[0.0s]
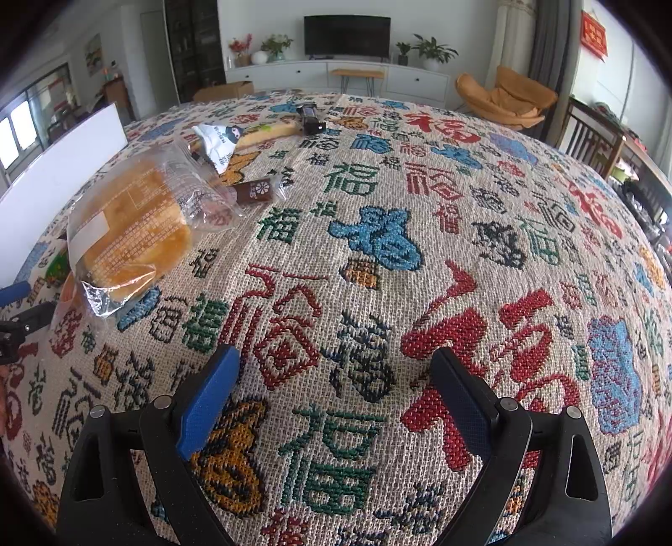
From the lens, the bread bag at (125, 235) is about 10.4 cm away.
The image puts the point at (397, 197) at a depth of 18.9 cm.
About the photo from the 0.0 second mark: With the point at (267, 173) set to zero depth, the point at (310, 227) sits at -4.9 cm.
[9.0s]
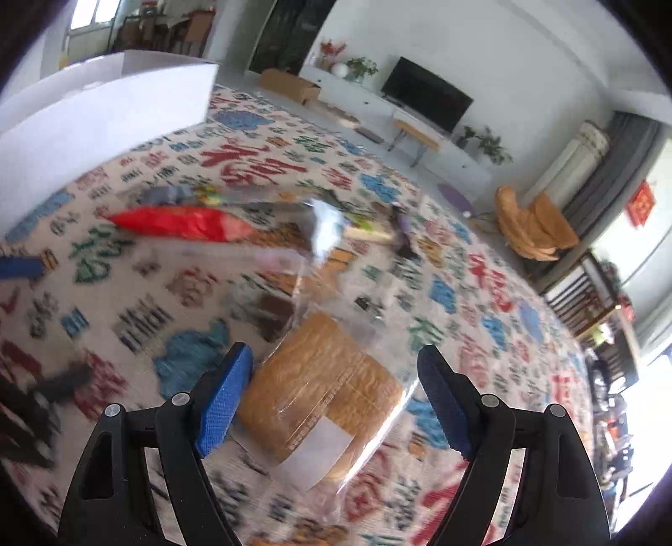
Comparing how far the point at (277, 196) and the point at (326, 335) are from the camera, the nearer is the point at (326, 335).
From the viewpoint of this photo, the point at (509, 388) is 24.3 cm away.
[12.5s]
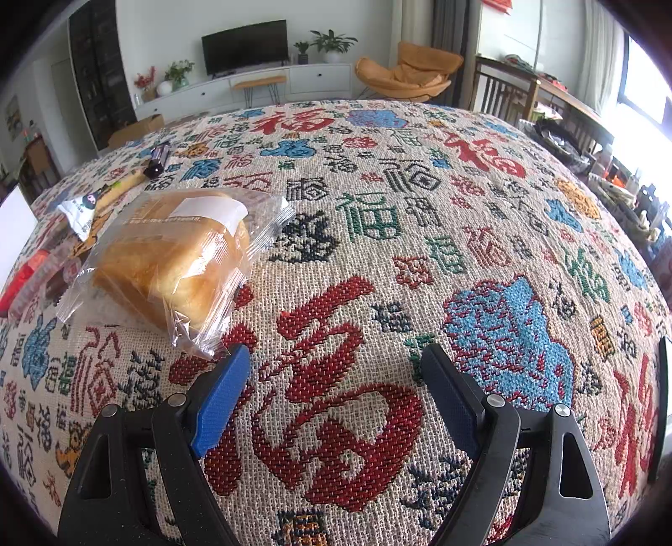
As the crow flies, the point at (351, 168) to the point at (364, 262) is 11.6 cm.
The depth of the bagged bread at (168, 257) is 9.8 cm.
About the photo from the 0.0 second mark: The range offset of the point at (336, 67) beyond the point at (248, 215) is 175.3 cm.
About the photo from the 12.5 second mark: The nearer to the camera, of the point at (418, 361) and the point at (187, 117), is the point at (418, 361).
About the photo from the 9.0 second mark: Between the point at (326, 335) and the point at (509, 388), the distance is 26.8 cm.
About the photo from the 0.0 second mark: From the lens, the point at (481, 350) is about 11.6 cm away.
